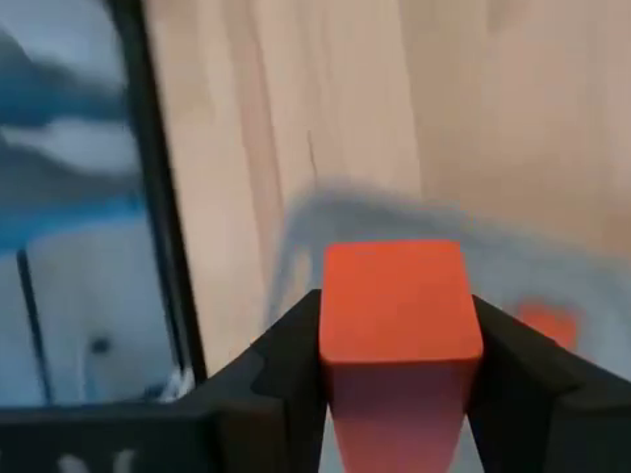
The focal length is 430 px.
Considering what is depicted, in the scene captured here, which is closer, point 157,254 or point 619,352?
point 619,352

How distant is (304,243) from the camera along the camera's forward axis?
0.904ft

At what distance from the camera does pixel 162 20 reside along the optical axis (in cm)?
32.1

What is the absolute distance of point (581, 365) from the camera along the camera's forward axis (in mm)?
62

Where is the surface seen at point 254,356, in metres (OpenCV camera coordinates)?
(-0.010, 0.019, 0.069)

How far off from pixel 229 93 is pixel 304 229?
0.110 meters

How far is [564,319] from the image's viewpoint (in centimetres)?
20.7

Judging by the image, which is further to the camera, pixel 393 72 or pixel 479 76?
pixel 393 72

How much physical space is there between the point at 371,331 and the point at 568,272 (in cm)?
17.3

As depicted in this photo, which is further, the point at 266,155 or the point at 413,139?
the point at 266,155

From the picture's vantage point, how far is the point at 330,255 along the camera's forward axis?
0.088m

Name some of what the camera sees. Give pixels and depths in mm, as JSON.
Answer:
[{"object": "red block", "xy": [400, 317], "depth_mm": 77}]

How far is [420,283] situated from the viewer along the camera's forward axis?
0.266 ft

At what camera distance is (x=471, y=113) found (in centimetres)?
21.6

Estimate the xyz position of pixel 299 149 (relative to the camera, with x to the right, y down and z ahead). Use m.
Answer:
(-0.010, -0.056, 0.271)

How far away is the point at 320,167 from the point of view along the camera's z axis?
26.4cm

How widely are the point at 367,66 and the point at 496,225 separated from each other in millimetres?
117

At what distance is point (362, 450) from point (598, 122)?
7.27 inches
